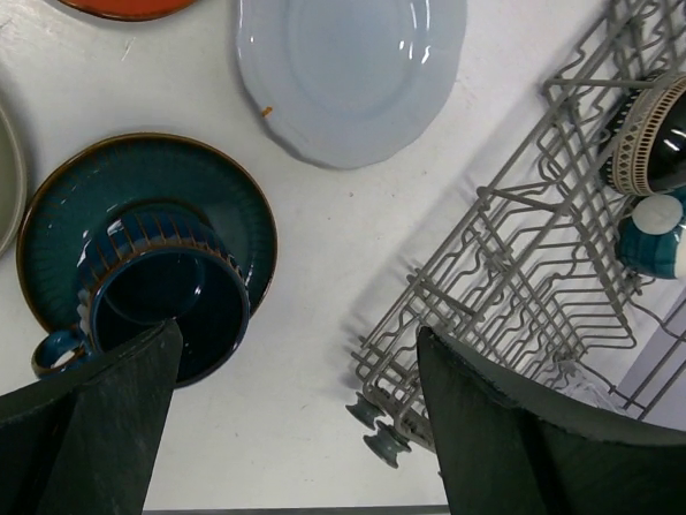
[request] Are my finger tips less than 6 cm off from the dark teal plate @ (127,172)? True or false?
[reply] False.
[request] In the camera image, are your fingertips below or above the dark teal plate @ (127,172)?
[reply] The fingertips appear below the dark teal plate @ (127,172) in the camera image.
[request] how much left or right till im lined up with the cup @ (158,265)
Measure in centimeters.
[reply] Roughly 8.7 cm to the left.
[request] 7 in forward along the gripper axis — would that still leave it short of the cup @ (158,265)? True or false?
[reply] False.
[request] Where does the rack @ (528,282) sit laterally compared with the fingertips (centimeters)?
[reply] For the rack @ (528,282): 21.6 cm to the right.
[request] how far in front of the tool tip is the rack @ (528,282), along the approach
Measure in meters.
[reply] About 0.204 m, forward only.
